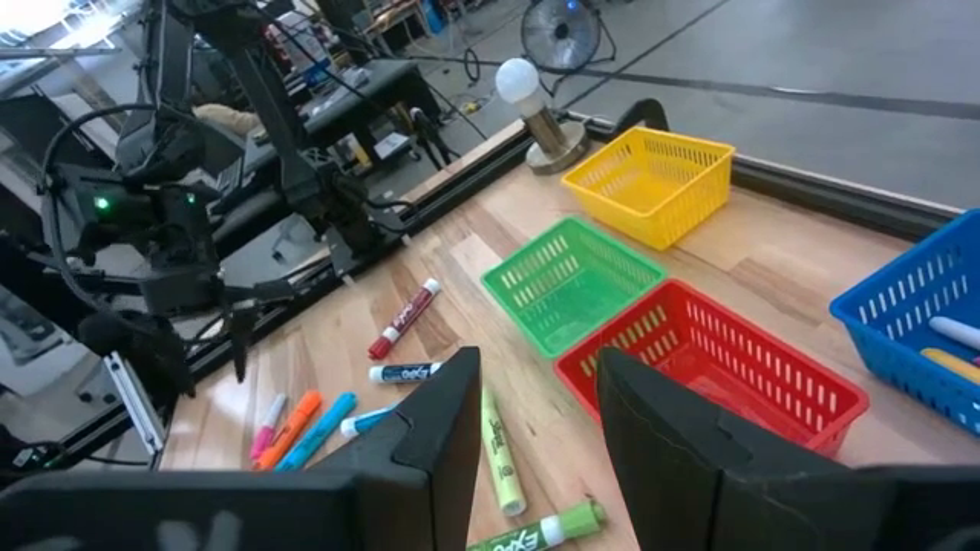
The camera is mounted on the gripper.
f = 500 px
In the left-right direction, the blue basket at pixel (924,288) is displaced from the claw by 9.9 inches right.
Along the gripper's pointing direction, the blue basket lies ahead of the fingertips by 7.1 inches.
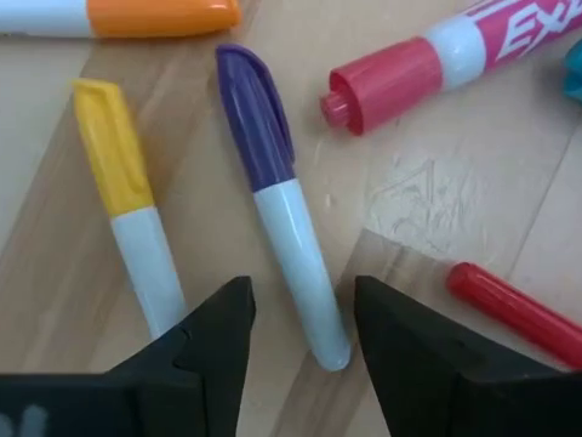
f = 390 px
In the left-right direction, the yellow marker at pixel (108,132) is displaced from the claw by 1.9 inches left.
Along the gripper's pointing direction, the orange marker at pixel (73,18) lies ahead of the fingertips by 0.4 inches.
